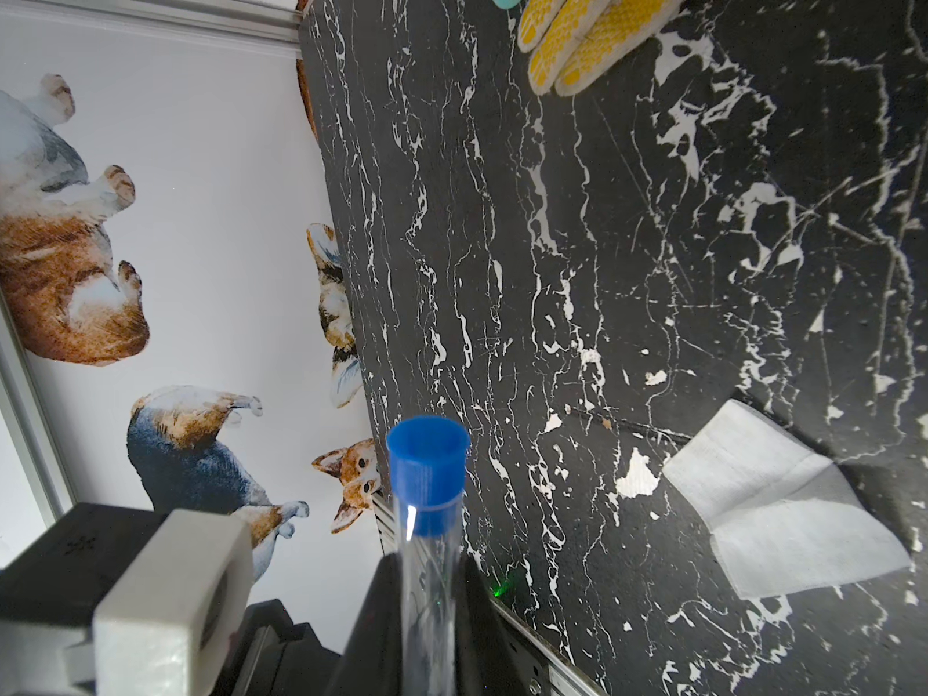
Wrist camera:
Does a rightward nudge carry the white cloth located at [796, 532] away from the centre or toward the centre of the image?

Away from the centre.

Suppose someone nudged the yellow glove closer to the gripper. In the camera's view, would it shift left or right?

Left.

